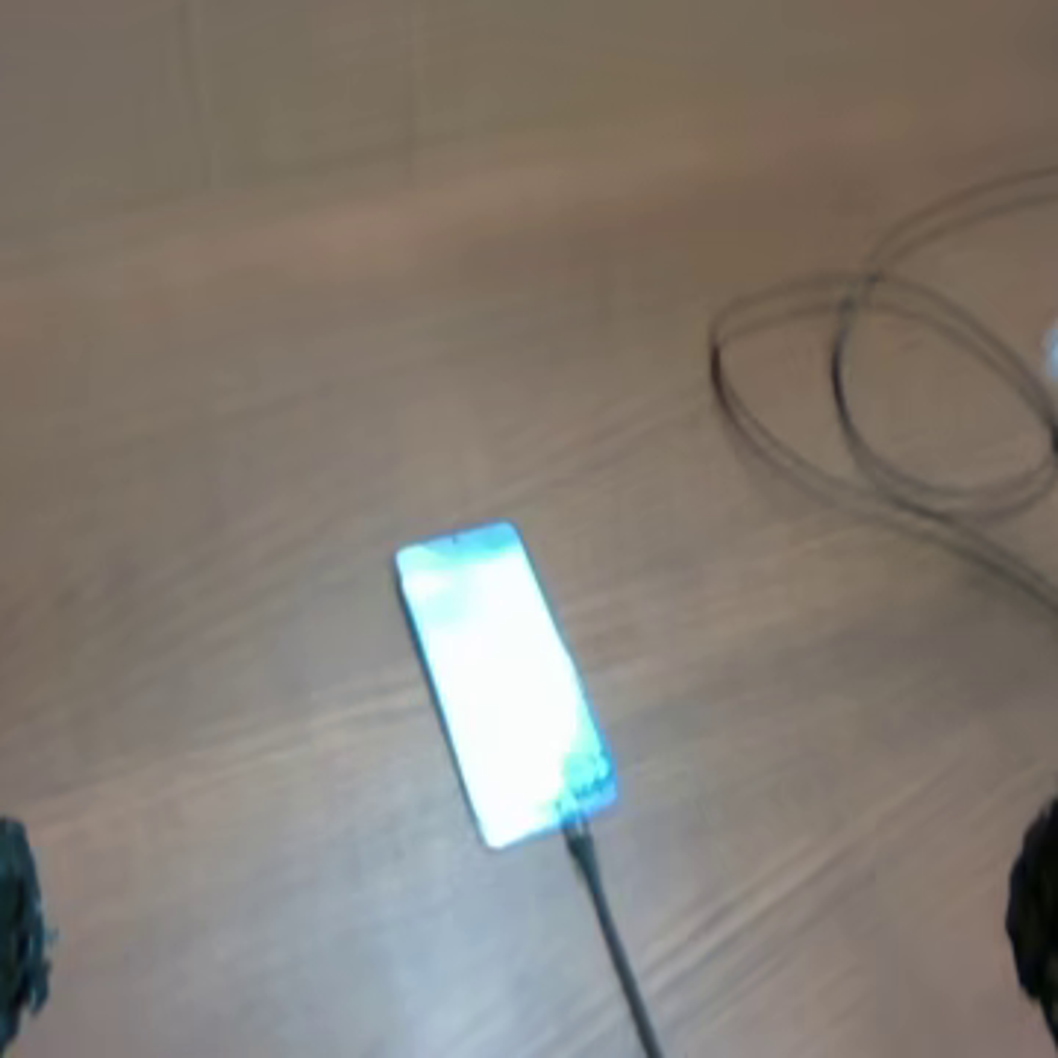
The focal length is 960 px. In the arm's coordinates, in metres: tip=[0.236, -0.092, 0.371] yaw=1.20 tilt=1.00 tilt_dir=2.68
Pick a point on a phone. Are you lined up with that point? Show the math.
Phone: at (501, 683)
Going straight down, the gripper lands at: (373, 1047)
Offset right in the picture ≈ 0.055 m
Offset up in the picture ≈ 0.171 m
Picture right, in the arm's axes = (cos(yaw), sin(yaw)) = (cos(1.20), sin(1.20)) = (0.362, 0.932)
Picture up, in the arm's axes = (-sin(yaw), cos(yaw)) = (-0.932, 0.362)
Move = offset right * picture right + offset up * picture up = 0.055 * (0.362, 0.932) + 0.171 * (-0.932, 0.362) = (-0.139, 0.113) m
New position = tip + move = (0.236, -0.092) + (-0.139, 0.113) = (0.097, 0.021) m
Length of the move = sqrt((-0.139)^2 + 0.113^2) = 0.179 m
Lined up (within 0.02 m)? 0.179 >= 0.02, so no
